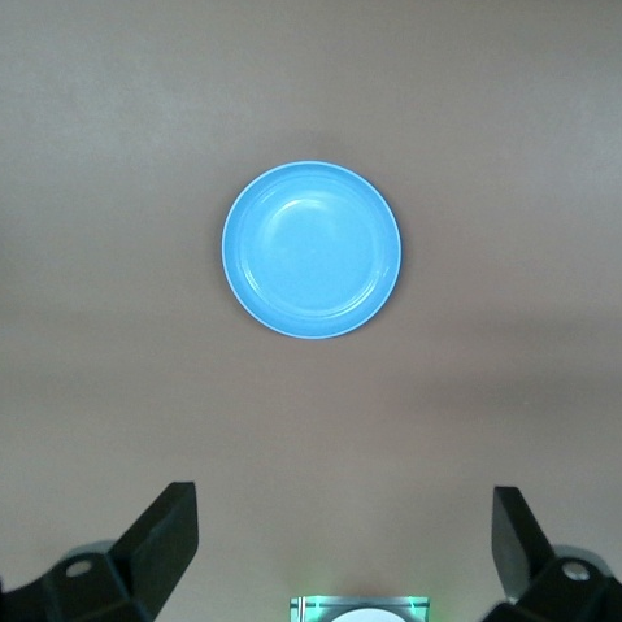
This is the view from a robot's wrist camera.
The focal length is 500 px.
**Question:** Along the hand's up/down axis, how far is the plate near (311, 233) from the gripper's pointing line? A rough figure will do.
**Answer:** Up by 102 millimeters.

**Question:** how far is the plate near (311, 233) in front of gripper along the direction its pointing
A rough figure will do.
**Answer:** 425 millimeters.

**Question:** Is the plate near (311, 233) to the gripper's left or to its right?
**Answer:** Left.

